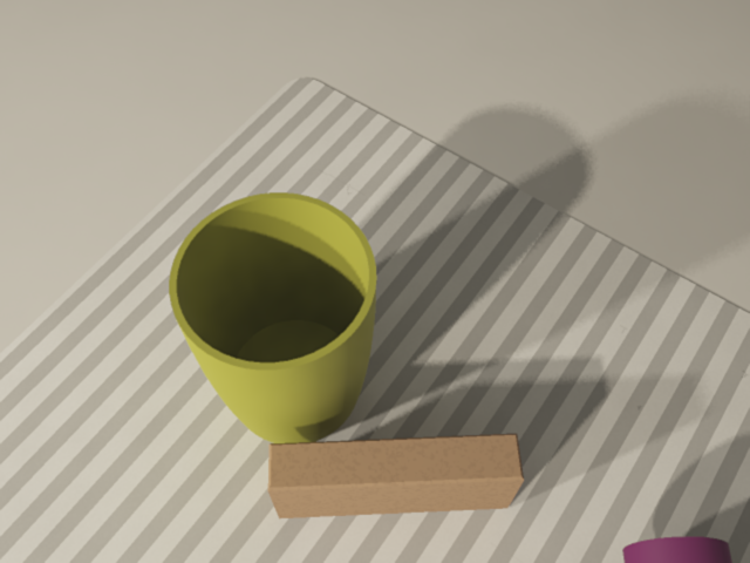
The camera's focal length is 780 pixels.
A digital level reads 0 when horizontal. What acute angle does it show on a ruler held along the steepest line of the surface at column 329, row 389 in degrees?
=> 88
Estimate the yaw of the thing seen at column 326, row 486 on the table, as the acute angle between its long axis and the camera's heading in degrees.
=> 87
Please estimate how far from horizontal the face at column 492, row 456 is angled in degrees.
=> 0
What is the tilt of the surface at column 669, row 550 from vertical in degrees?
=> 64
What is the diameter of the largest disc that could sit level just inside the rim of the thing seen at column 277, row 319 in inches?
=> 2
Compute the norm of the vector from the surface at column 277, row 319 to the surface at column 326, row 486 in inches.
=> 3
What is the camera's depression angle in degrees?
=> 59
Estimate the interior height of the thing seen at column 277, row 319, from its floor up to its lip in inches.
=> 3
